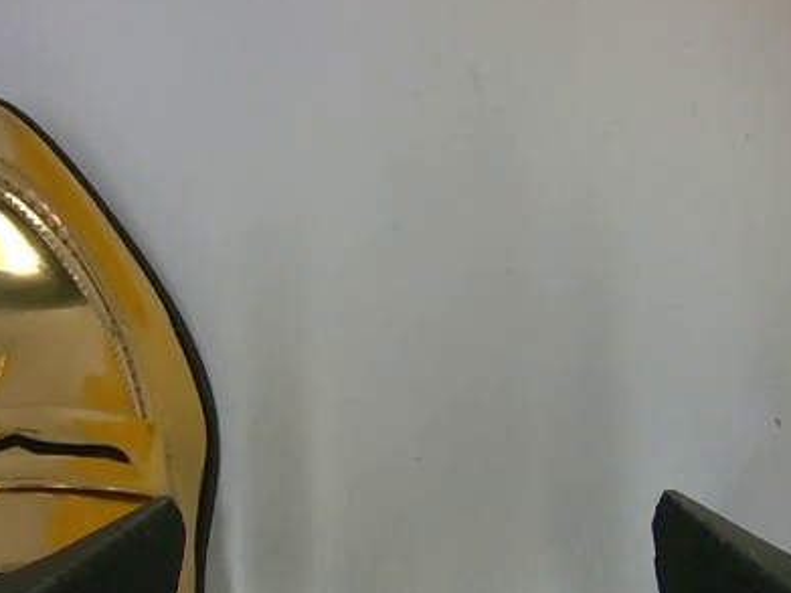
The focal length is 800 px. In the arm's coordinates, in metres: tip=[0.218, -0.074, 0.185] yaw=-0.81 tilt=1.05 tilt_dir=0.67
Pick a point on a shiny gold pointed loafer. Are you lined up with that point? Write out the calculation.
Shiny gold pointed loafer: pixel (59, 397)
Going straight down, the gripper lands at: (346, 530)
Offset right in the picture ≈ -0.099 m
Offset up in the picture ≈ 0.041 m
Picture right, in the arm's axes = (cos(yaw), sin(yaw)) = (cos(-0.81), sin(-0.81)) = (0.689, -0.724)
Picture up, in the arm's axes = (-sin(yaw), cos(yaw)) = (0.724, 0.689)
Move = offset right · picture right + offset up · picture up = -0.099 · (0.689, -0.724) + 0.041 · (0.724, 0.689) = (-0.039, 0.100) m
Target = tip + move = (0.218, -0.074) + (-0.039, 0.100) = (0.179, 0.026) m
Distance to move = √((-0.039)² + 0.100²) = 0.107 m
Lined up (within 0.02 m)? 0.107 ≥ 0.02, so no
